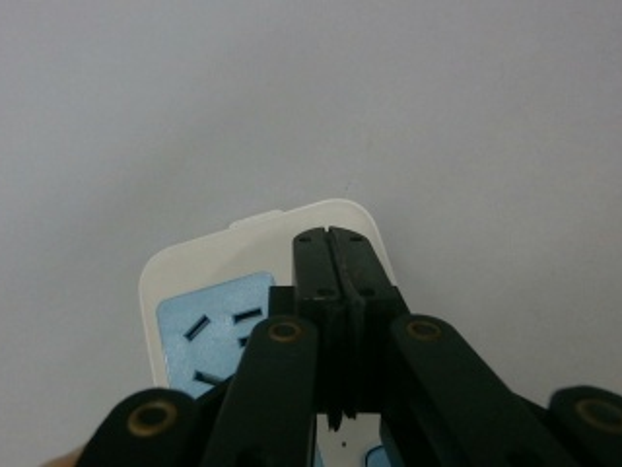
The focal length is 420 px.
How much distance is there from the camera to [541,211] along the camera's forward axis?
0.478 ft

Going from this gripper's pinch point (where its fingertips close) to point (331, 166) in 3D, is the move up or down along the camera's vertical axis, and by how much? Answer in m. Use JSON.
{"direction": "up", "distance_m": 0.031}

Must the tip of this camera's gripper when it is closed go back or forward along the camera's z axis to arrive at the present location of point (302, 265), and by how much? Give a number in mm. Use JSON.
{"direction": "back", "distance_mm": 26}

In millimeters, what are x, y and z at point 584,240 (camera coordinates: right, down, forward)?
(90, 2, 142)

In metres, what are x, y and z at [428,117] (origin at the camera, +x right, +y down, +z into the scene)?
(0.043, -0.043, 0.157)

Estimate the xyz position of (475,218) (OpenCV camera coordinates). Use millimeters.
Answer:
(56, -5, 146)

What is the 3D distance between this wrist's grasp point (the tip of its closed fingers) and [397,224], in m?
0.04

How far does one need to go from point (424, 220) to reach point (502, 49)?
0.247ft

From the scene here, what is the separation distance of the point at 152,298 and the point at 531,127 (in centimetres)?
14.1

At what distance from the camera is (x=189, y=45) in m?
0.17

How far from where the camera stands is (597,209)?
0.14 m

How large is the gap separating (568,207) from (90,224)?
6.74 inches

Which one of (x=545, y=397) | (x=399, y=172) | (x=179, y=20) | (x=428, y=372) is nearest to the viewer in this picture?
(x=428, y=372)

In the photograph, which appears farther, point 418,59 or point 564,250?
point 418,59

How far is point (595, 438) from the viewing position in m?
0.05

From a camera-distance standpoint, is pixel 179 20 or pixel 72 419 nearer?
pixel 72 419

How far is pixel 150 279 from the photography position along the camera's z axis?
11.9 cm

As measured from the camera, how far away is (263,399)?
58 mm

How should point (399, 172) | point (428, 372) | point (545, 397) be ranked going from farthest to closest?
point (399, 172) → point (545, 397) → point (428, 372)

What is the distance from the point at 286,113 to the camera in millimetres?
162

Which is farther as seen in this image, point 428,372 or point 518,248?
point 518,248

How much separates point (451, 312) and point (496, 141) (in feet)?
0.21

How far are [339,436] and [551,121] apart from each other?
0.432ft

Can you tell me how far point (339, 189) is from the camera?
152 millimetres

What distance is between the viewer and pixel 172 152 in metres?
0.16

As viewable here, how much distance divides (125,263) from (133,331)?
2.5cm

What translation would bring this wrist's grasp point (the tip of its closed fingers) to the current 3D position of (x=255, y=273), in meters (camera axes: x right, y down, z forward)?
(-0.021, 0.005, 0.004)
